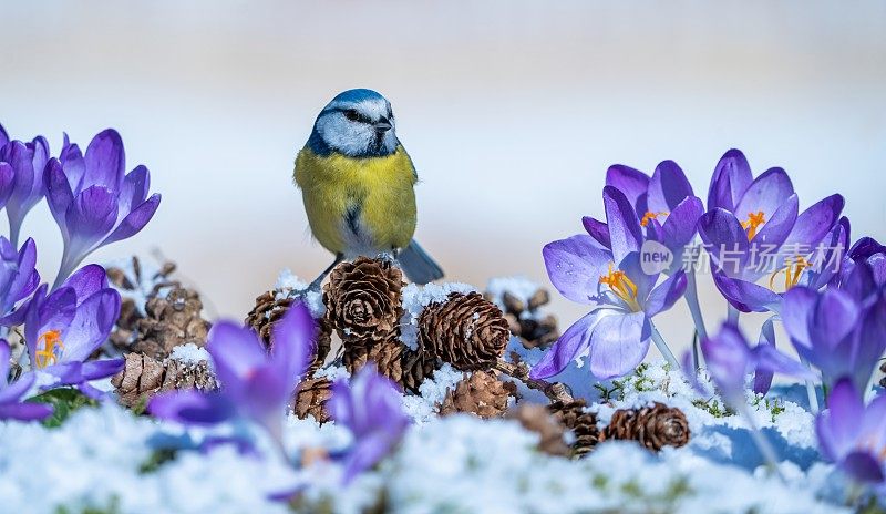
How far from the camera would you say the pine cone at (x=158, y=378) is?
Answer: 79.3 cm
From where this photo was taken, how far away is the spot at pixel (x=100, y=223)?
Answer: 78.9 cm
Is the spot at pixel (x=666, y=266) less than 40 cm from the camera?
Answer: no
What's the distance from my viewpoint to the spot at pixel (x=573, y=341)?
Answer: 77.4 cm
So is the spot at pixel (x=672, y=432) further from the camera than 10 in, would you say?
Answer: yes
